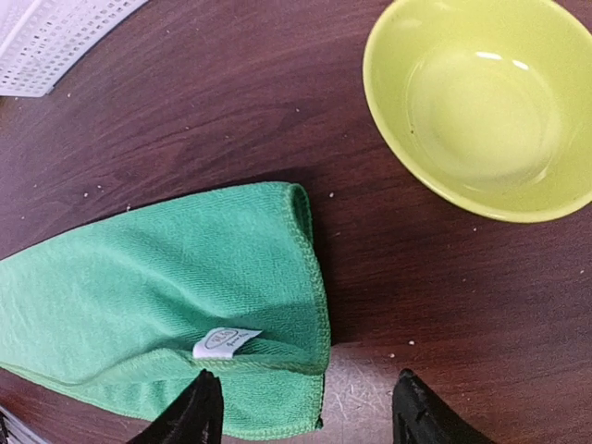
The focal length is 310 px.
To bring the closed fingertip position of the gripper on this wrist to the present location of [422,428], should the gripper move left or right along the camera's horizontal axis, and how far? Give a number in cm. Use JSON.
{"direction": "right", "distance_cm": 2.8}

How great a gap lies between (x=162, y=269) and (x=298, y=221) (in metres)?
0.093

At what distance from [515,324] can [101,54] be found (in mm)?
424

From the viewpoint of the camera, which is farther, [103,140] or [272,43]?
[103,140]

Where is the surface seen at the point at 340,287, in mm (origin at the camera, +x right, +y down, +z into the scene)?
(20, 34, 154)

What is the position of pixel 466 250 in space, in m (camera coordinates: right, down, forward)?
(0.080, 0.015, 0.137)

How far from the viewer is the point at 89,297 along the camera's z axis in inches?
8.14

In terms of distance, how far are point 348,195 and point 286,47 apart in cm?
10.8

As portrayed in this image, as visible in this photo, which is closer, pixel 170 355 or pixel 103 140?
pixel 170 355

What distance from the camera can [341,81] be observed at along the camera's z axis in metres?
0.168

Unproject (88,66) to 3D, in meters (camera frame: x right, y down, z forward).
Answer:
(-0.241, -0.174, 0.269)

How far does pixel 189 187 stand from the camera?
0.632 feet

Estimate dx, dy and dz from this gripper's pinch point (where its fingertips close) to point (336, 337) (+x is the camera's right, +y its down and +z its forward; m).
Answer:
(0.016, 0.005, 0.059)

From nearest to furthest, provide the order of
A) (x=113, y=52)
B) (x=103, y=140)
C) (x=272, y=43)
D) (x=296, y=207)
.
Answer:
(x=296, y=207) < (x=272, y=43) < (x=103, y=140) < (x=113, y=52)

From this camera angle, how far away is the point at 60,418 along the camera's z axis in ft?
0.739

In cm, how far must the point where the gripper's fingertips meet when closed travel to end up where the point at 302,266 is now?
6.8

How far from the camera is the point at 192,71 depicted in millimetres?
208

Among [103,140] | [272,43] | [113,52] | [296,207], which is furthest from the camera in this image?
[113,52]

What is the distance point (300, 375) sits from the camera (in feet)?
0.488

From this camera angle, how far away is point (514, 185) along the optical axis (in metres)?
0.122

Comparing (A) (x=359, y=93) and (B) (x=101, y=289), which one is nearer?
(A) (x=359, y=93)

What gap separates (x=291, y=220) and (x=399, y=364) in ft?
0.296

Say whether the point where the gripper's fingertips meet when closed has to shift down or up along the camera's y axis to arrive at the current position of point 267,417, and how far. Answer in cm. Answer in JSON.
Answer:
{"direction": "down", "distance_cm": 5.7}

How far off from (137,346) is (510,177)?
0.801ft

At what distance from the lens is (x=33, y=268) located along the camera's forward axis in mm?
248

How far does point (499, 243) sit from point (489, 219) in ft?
0.042

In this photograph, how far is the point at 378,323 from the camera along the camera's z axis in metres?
0.146
